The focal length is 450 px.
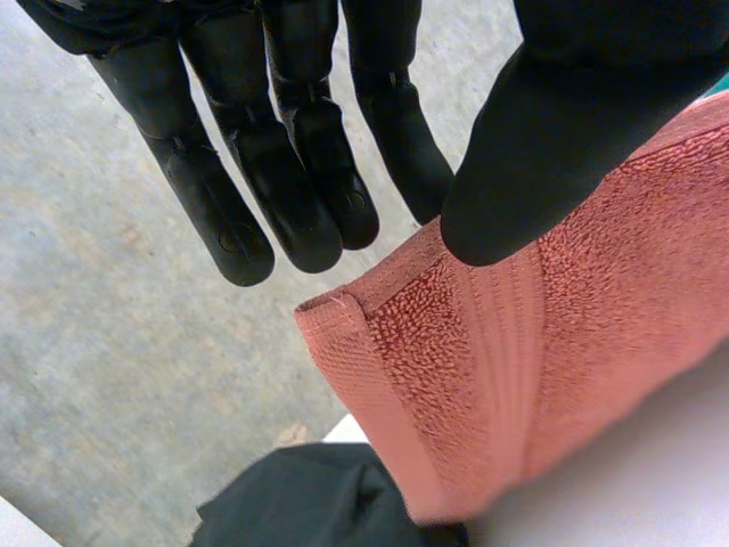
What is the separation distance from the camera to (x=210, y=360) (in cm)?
63.9

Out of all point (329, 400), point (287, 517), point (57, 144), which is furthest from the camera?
point (329, 400)

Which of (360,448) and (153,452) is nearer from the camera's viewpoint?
(360,448)

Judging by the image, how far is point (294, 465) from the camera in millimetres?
425

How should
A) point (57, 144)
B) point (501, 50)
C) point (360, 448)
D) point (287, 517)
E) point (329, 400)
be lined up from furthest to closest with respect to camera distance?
point (501, 50)
point (329, 400)
point (57, 144)
point (360, 448)
point (287, 517)

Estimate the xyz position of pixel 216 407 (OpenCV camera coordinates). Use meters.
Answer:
(-0.214, 0.187, 0.642)

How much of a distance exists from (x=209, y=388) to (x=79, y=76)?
45.4 cm

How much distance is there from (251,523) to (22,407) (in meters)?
0.390

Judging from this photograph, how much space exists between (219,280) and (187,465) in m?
0.264

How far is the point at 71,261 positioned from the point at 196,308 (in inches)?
6.59

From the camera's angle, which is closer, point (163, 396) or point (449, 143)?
point (163, 396)

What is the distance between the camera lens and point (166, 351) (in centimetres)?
61.9

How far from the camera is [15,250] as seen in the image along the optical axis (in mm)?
558

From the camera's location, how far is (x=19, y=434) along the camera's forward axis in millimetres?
557

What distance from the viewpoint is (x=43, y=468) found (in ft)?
1.855

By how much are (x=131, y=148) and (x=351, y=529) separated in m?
0.555

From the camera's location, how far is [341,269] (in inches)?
28.06

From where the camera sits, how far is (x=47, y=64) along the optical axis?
572 mm

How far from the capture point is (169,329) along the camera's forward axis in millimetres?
621

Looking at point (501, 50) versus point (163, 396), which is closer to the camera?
point (163, 396)

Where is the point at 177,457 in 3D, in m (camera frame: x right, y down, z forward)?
(-0.264, 0.252, 0.622)

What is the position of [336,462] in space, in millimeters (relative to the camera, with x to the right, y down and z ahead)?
(-27, 174, 419)

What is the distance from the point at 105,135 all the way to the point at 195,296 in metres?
0.247
